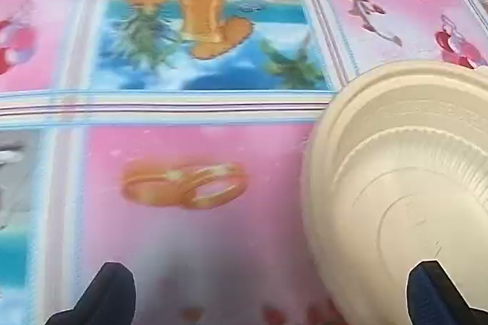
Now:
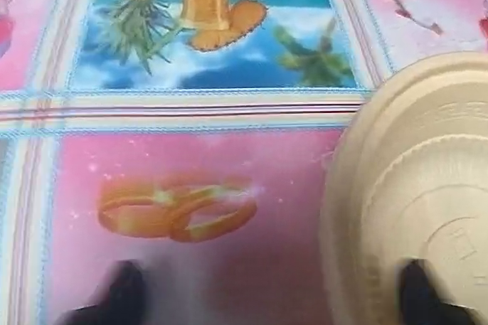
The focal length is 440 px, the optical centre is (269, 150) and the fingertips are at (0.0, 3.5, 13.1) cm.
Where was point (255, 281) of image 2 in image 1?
[250, 240]
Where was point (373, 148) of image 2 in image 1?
[339, 137]
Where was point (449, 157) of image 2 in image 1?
[403, 145]
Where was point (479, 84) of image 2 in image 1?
[428, 86]
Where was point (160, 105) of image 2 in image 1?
[168, 103]
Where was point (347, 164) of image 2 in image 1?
[319, 150]
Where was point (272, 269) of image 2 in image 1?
[263, 231]
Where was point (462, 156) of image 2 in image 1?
[414, 144]
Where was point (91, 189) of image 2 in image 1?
[115, 169]
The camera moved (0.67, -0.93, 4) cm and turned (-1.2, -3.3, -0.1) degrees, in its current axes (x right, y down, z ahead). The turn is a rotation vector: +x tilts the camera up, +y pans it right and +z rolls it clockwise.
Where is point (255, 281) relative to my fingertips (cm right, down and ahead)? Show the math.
In image 1: (250, 240)
Lens distortion: small
Corrected for the turn = (250, 240) rotated by (1.2, 3.3, 0.1) degrees = (275, 230)
Shift in y = 230 − 281 = -51 px
Pixels from centre = 230 − 150 = 80 px
Depth = (focal length × move down − pixels from centre × move ahead) / shift = (440 × (-0.93) − 80 × 4) / (-51) = (-409.2 − 320) / (-51) = -729.2 / (-51) = 14.3 cm
Right of the camera = (x − centre x) × depth / focal length = (255 − 269) × 14.3 / 440 = -0.5 cm
Down from the camera = (y − centre y) × depth / focal length = (281 − 150) × 14.3 / 440 = 4.3 cm
From the fingertips = (right, down, depth) − fingertips = (-0.5, 4.3, 14.3) − (0.0, 3.5, 13.1) = (-0.5, 0.8, 1.2) cm
Between the fingers? maybe
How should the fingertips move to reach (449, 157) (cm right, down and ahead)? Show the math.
In image 1: (403, 145)
Lens distortion: significant, but it mostly cancels in the depth
Corrected for the turn = (403, 145) rotated by (1.2, 3.3, 0.1) degrees = (431, 136)
Shift in y = 136 − 157 = -21 px
Pixels from centre = 136 − 150 = -14 px
Depth = (focal length × move down − pixels from centre × move ahead) / shift = (440 × (-0.93) − (-14) × 4) / (-21) = (-409.2 − (-56)) / (-21) = -353.2 / (-21) = 16.8 cm
Right of the camera ≈ 7.3 cm
Down from the camera ≈ 0.3 cm
From the fingertips = (right, down, depth) − fingertips = (7.3, 0.3, 16.8) − (0.0, 3.5, 13.1) = (7.3, -3.2, 3.7) cm
Between the fingers? no
